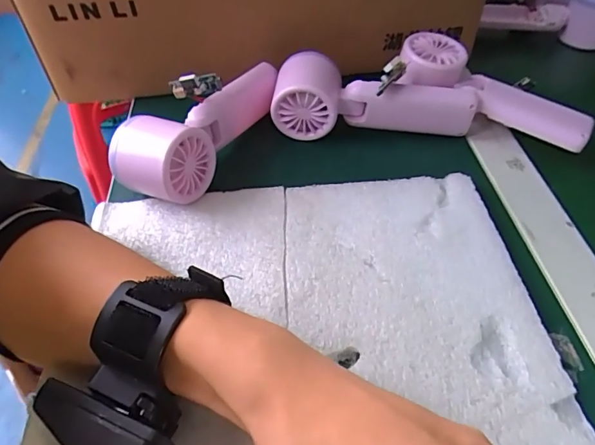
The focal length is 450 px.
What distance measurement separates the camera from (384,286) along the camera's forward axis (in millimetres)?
277

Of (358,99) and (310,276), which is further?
(358,99)

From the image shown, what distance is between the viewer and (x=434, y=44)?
0.391 m

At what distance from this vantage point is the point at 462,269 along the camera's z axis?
11.15 inches

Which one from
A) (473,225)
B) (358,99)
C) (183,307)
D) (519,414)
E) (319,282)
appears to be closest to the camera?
(183,307)

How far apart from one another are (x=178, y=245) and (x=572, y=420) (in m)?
0.247

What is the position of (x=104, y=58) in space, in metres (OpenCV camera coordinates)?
(-0.171, -0.145, 0.396)

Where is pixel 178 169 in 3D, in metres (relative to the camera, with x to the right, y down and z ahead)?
(-0.081, -0.036, 0.304)

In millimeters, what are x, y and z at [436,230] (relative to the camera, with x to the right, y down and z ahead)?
(95, 5, 304)

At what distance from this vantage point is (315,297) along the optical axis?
0.893 feet

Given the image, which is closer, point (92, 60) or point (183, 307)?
point (183, 307)

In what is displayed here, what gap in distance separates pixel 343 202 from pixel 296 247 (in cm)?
5.3

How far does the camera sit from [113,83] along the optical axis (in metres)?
0.409

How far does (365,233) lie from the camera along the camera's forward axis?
0.302 meters

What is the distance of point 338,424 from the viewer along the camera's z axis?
0.156 m

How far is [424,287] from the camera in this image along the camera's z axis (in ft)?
0.903

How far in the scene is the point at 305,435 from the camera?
0.507 ft

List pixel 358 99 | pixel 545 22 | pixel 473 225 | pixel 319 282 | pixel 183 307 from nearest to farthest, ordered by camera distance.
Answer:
pixel 183 307 < pixel 319 282 < pixel 473 225 < pixel 358 99 < pixel 545 22

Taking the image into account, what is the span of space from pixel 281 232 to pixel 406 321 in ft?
0.333

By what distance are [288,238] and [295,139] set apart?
119mm

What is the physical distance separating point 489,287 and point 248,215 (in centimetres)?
16.4

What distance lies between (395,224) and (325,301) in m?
0.077

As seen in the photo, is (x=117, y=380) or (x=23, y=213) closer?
(x=117, y=380)
